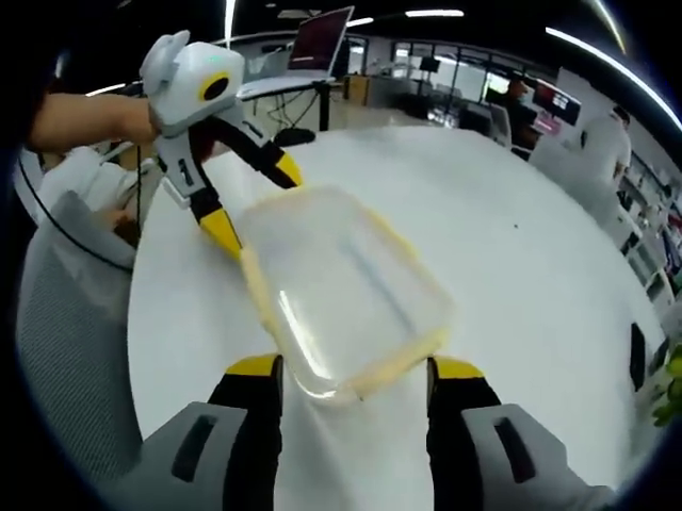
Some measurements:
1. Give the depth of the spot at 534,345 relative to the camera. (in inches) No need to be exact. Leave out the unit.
7
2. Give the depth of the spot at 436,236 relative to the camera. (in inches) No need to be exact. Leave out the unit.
11
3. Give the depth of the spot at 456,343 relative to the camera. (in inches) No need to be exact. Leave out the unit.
7
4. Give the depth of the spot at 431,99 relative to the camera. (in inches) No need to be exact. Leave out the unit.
144
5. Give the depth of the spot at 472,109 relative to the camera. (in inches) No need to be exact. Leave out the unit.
122
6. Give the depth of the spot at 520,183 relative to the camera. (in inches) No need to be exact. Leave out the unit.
18
